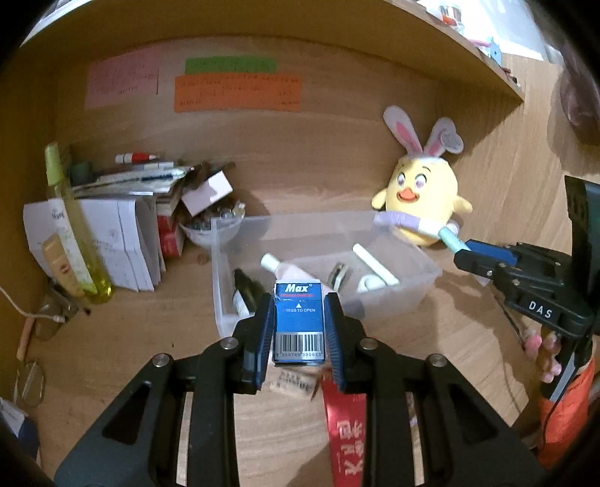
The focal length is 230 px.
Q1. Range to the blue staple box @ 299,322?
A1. Roughly 0.115 m from the viewpoint.

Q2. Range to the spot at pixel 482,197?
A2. Roughly 0.334 m from the viewpoint.

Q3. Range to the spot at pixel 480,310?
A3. Roughly 0.287 m from the viewpoint.

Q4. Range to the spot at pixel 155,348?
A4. Roughly 0.198 m from the viewpoint.

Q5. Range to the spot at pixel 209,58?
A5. Roughly 0.249 m from the viewpoint.

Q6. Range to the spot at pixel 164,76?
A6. Roughly 0.241 m from the viewpoint.

